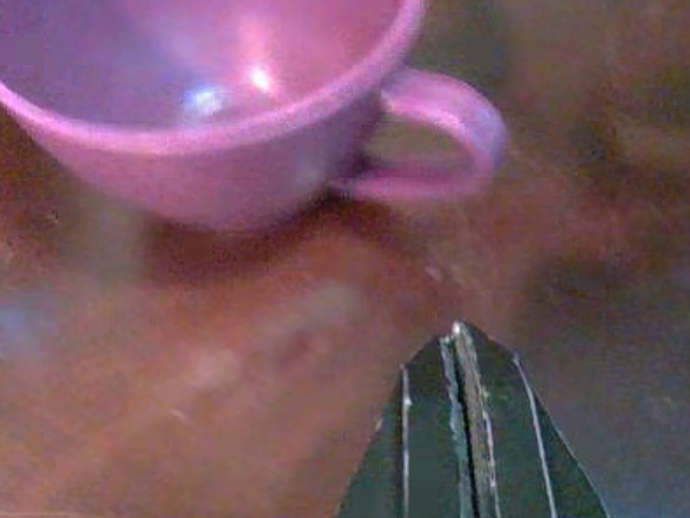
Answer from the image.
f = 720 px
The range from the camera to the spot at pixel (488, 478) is 0.075 meters.
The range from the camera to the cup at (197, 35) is 0.210 meters.
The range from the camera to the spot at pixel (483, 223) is 0.201 meters.
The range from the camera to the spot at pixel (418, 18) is 0.155 meters.
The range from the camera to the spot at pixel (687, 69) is 0.228 meters.
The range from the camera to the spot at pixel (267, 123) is 0.140 meters.
